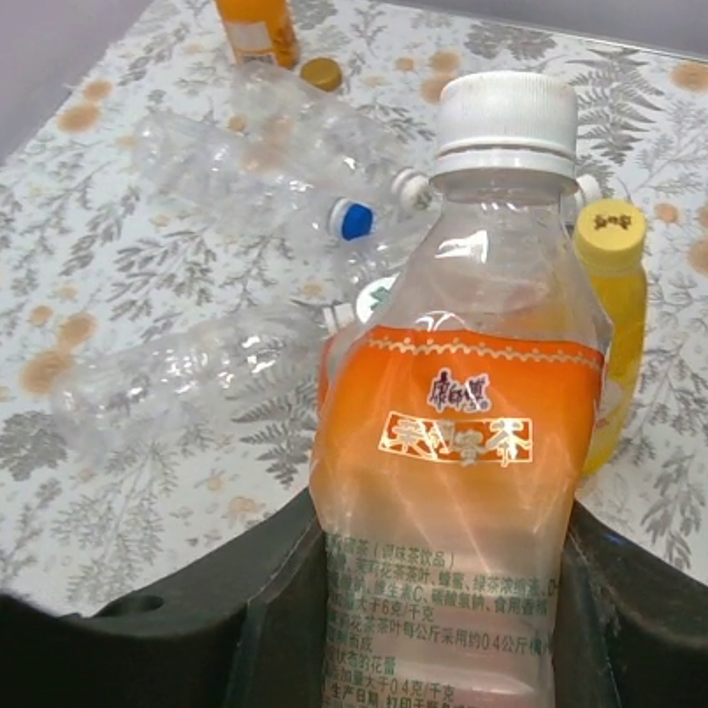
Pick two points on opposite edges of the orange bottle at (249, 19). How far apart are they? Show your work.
True size ≈ 6.0 cm
Opposite edges: (225, 27), (288, 8)
Size in pixels = √((288 − 225)² + (27 − 8)²) = 66 px
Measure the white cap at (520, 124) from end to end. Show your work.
True size ≈ 2.8 cm
Opposite edges: (439, 122), (576, 126)
Size in pixels = √((576 − 439)² + (126 − 122)²) = 137 px
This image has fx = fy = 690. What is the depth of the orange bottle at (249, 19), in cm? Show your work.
Distance from the camera = focal length × true size / size in pixels = 690 × 6.0 / 66 = 62.7 cm
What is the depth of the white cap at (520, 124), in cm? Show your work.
Distance from the camera = focal length × true size / size in pixels = 690 × 2.8 / 137 = 14.1 cm
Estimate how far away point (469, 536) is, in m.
0.101
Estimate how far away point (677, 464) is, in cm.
46.9
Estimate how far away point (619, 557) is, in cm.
9.2
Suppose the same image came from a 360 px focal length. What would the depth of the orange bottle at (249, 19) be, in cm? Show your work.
Distance from the camera = focal length × true size / size in pixels = 360 × 6.0 / 66 = 32.7 cm
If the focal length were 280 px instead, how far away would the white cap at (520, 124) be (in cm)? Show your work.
Distance from the camera = focal length × true size / size in pixels = 280 × 2.8 / 137 = 5.7 cm
